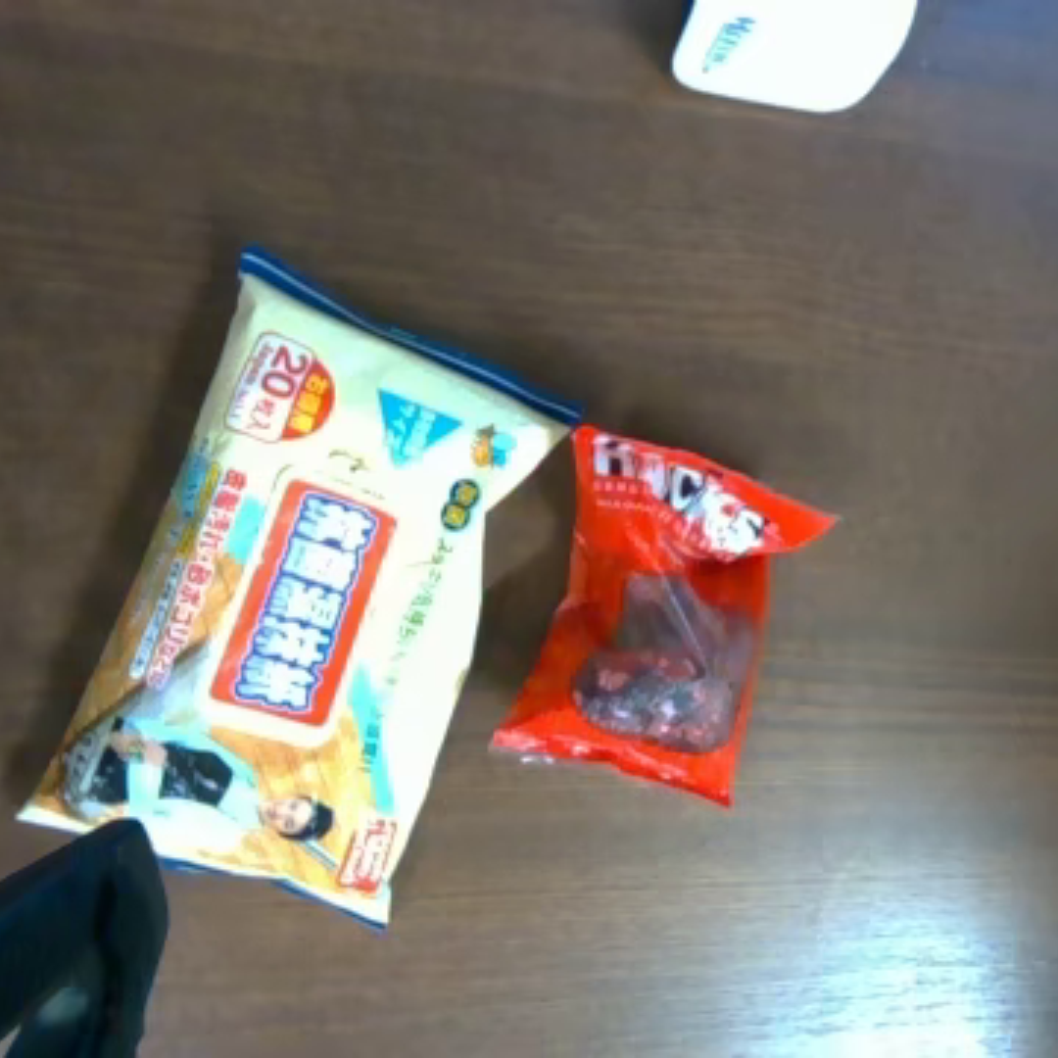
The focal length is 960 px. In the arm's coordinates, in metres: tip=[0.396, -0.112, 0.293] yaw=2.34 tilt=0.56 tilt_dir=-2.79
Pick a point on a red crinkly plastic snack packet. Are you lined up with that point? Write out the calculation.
Red crinkly plastic snack packet: pixel (639, 692)
Going straight down, the gripper lands at: (456, 652)
Error right in the image ≈ 0.067 m
Error up in the image ≈ -0.013 m
Image right, in the arm's axes = (cos(yaw), sin(yaw)) = (cos(2.34), sin(2.34)) = (-0.696, 0.718)
Image up, in the arm's axes = (-sin(yaw), cos(yaw)) = (-0.718, -0.696)
Move = error right × image right + error up × image up = 0.067 × (-0.696, 0.718) + (-0.013) × (-0.718, -0.696) = (-0.037, 0.057) m
Goal = tip + move = (0.396, -0.112) + (-0.037, 0.057) = (0.359, -0.055) m
Distance to move = √((-0.037)² + 0.057²) = 0.068 m
Lined up (within 0.02 m)? 0.068 ≥ 0.02, so no
